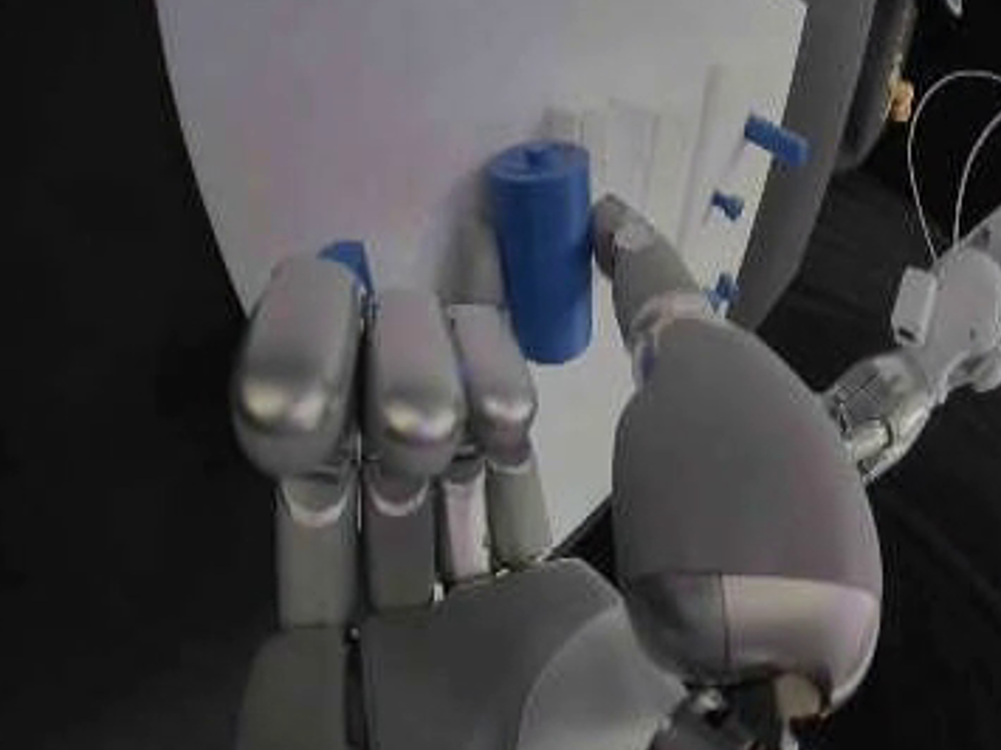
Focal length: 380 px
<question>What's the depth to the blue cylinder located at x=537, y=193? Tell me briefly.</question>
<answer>Roughly 10.1 centimeters from the viewpoint.</answer>
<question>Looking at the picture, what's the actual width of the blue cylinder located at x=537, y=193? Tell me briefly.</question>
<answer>About 2.9 centimeters.</answer>
